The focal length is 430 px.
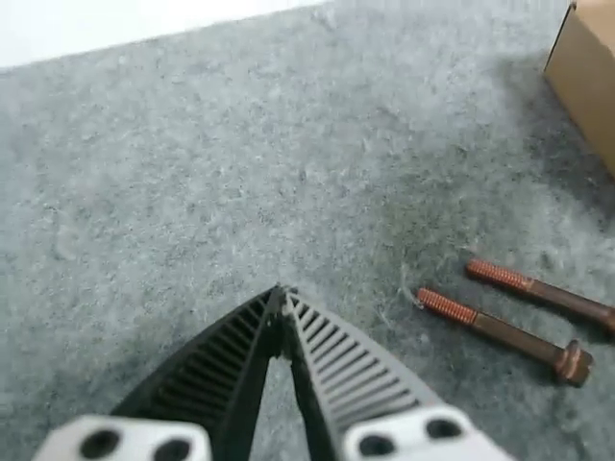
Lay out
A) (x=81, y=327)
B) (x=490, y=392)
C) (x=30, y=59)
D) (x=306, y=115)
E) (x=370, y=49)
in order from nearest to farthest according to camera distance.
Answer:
1. (x=490, y=392)
2. (x=81, y=327)
3. (x=306, y=115)
4. (x=370, y=49)
5. (x=30, y=59)

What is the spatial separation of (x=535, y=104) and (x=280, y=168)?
17.3 centimetres

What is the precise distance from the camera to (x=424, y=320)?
202mm

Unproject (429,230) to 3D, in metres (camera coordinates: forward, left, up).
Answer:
(0.233, -0.065, 0.000)

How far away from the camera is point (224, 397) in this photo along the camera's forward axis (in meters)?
0.087

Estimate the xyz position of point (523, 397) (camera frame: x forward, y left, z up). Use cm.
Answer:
(17.8, -8.8, -6.8)

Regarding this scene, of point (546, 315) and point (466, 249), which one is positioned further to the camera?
point (466, 249)

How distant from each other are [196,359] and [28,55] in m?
0.397

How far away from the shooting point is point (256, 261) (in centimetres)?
23.1

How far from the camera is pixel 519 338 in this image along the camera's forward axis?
18.5 centimetres

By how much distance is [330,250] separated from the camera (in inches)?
9.11

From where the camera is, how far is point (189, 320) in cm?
21.4

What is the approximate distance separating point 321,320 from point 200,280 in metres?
0.129

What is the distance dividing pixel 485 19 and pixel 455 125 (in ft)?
0.438

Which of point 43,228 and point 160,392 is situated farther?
point 43,228

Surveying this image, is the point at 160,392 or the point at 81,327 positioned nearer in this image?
the point at 160,392

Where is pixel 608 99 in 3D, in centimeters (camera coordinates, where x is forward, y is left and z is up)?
(23.6, -16.5, 7.2)

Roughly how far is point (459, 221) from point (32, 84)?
354mm

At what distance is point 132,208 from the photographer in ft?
0.865

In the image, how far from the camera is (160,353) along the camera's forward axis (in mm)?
206

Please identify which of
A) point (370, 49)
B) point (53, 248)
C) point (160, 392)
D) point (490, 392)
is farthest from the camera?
point (370, 49)

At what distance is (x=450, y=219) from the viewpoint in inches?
9.27

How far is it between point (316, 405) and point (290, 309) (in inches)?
1.41
